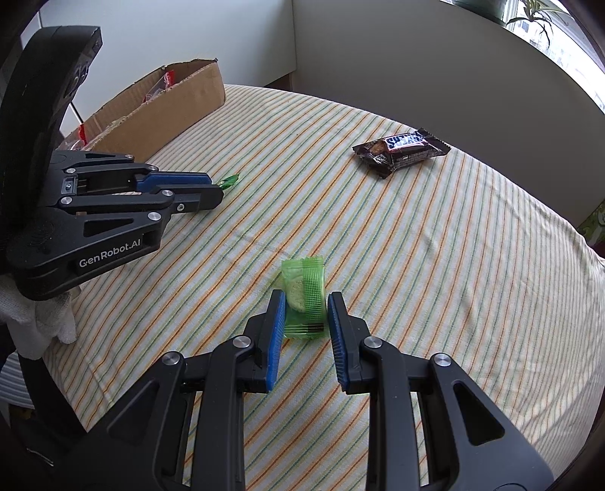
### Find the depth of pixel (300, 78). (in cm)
around 64.2 centimeters

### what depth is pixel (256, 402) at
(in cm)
around 10.0 centimeters

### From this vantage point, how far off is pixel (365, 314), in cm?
around 12.6 centimeters

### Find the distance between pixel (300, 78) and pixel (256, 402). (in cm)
around 82.4 centimeters

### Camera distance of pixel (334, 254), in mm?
around 146 millimeters

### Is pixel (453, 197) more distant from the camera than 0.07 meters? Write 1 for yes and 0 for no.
1

